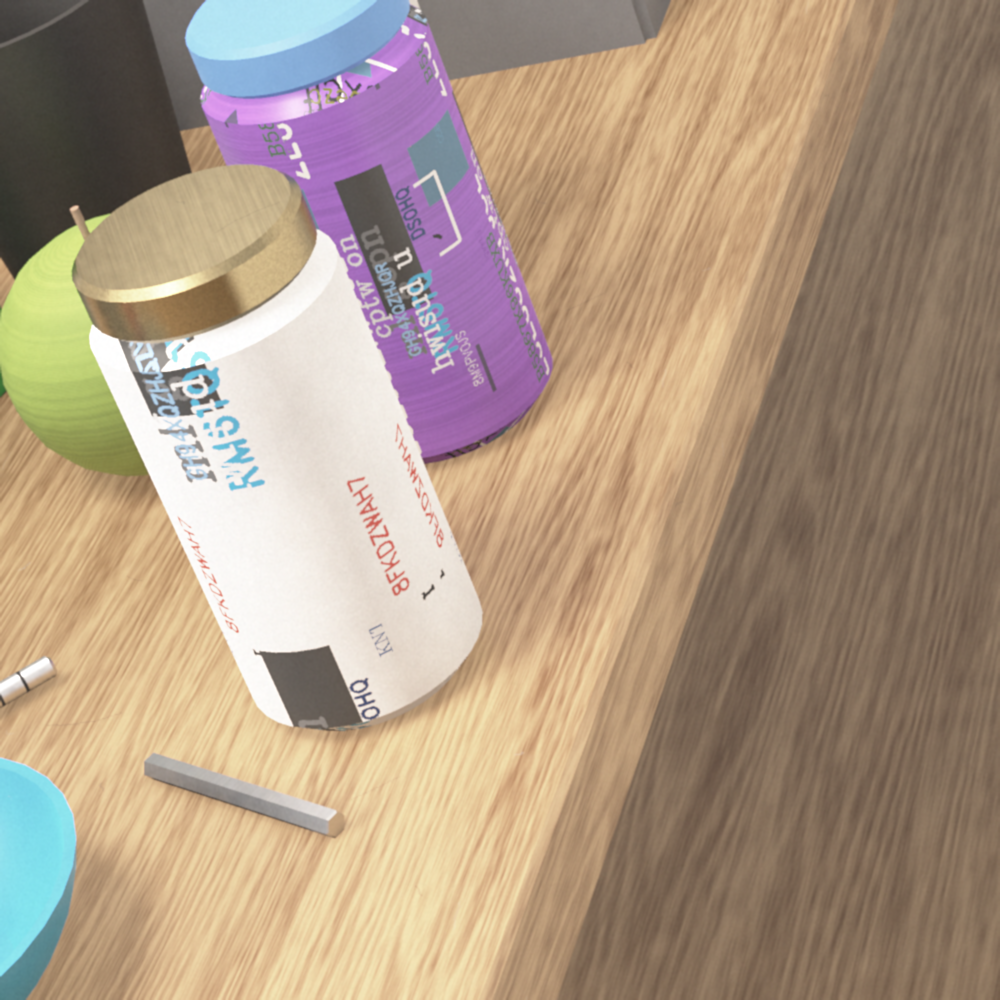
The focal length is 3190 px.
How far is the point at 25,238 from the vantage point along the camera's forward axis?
1003 millimetres

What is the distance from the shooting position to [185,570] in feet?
2.94

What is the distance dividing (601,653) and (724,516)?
1.41 meters

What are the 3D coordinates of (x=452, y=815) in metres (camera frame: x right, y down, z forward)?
(-0.011, 0.075, 0.763)

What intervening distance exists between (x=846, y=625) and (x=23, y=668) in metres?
1.24

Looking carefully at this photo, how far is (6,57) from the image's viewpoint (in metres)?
0.96

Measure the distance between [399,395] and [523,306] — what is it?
0.146ft

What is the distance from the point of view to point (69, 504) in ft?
3.11

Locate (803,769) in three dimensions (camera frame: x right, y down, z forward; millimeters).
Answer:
(185, 164, 1948)

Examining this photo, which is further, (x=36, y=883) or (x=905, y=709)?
(x=905, y=709)

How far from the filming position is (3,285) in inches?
42.72

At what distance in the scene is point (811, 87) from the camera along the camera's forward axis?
1013mm

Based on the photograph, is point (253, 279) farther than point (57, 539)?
No

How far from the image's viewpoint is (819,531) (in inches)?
84.60

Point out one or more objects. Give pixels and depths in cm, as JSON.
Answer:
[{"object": "jar", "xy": [278, 446], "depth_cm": 75.3}]

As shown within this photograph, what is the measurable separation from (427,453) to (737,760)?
1.11 m

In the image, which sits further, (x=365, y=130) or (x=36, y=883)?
(x=365, y=130)

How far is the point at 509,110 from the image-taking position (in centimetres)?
107.0
